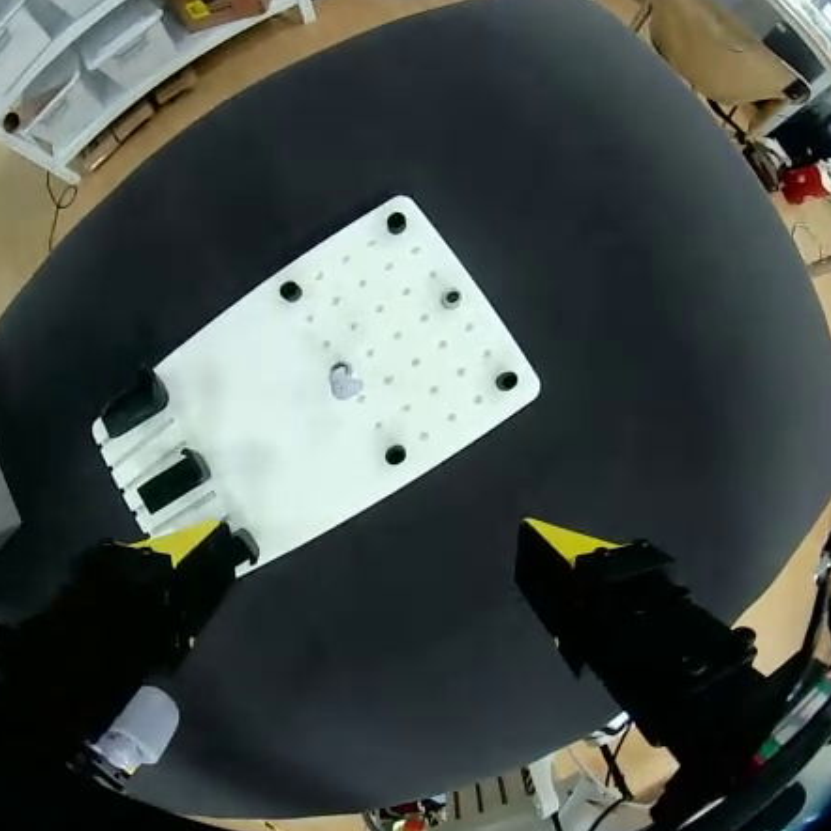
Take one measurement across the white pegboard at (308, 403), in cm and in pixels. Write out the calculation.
Actual span: about 15.8 cm
Endpoints: (240, 301), (375, 503)
Span in the image = sqrt((375 - 240)^2 + (503 - 301)^2) = 243 px
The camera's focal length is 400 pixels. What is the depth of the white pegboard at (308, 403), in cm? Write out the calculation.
Distance from the camera = focal length * actual span / span in the image = 400 * 15.8 / 243 = 26.0 cm
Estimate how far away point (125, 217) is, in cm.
26.2
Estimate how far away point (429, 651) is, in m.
0.244
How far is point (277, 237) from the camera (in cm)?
25.4
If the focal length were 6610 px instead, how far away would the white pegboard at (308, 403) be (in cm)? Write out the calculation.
Distance from the camera = focal length * actual span / span in the image = 6610 * 15.8 / 243 = 429.8 cm
